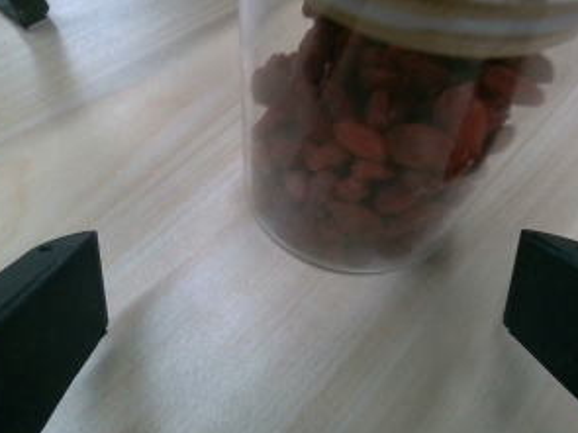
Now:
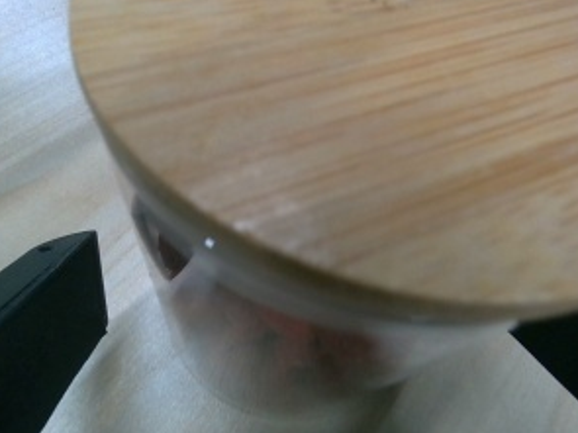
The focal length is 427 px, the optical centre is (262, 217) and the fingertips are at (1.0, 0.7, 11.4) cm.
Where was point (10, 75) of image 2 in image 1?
[109, 3]
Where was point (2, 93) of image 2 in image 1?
[102, 17]
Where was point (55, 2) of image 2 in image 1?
out of view
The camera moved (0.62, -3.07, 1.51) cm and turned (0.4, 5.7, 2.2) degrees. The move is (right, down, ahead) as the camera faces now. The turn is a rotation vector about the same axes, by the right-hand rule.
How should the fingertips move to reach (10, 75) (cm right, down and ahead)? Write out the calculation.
Same point in image 1: (109, 3)
Lens distortion: small
Corrected for the turn = (109, 3) rotated by (-0.4, -5.7, -2.2) degrees = (51, 5)
Disparity in y = 5 - 75 = -70 px
Pixels from centre = 5 - 217 = -212 px
Depth = (focal length * move down - pixels from centre * move ahead) / disparity = (427 * (-3.07) - (-212) * 1.51) / (-70) = (-1310.89 - (-320.12)) / (-70) = -990.77 / (-70) = 14.2 cm
Right of the camera = (x - centre x) * depth / focal length = (10 - 262) * 14.2 / 427 = -8.4 cm
Down from the camera = (y - centre y) * depth / focal length = (75 - 217) * 14.2 / 427 = -4.7 cm
From the fingertips = (right, down, depth) - fingertips = (-8.4, -4.7, 14.2) - (1.0, 0.7, 11.4) = (-9.4, -5.4, 2.8) cm
Is that point where the fingertips would close? no
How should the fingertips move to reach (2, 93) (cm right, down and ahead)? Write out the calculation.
Same point in image 1: (102, 17)
Lens distortion: small
Corrected for the turn = (102, 17) rotated by (-0.4, -5.7, -2.2) degrees = (44, 19)
Disparity in y = 19 - 93 = -74 px
Pixels from centre = 19 - 217 = -198 px
Depth = (focal length * move down - pixels from centre * move ahead) / disparity = (427 * (-3.07) - (-198) * 1.51) / (-74) = (-1310.89 - (-298.98)) / (-74) = -1011.91 / (-74) = 13.7 cm
Right of the camera = (x - centre x) * depth / focal length = (2 - 262) * 13.7 / 427 = -8.3 cm
Down from the camera = (y - centre y) * depth / focal length = (93 - 217) * 13.7 / 427 = -4.0 cm
From the fingertips = (right, down, depth) - fingertips = (-8.3, -4.0, 13.7) - (1.0, 0.7, 11.4) = (-9.3, -4.7, 2.3) cm
Is that point where the fingertips would close? no
